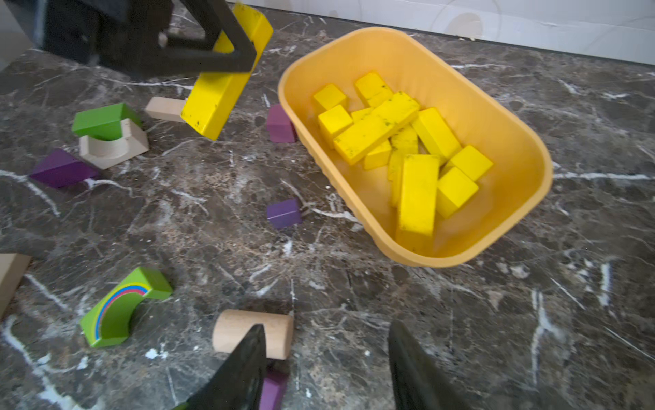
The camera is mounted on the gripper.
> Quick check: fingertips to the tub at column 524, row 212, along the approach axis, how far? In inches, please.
3 in.
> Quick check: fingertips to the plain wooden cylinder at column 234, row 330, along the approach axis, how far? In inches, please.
2 in.
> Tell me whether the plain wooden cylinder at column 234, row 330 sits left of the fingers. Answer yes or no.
Yes.
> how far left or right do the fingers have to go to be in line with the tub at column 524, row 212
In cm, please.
15 cm right.
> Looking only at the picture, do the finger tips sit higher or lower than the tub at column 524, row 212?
Lower.
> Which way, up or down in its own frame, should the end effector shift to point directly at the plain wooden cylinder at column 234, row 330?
Down.
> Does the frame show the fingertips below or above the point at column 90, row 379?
Above.
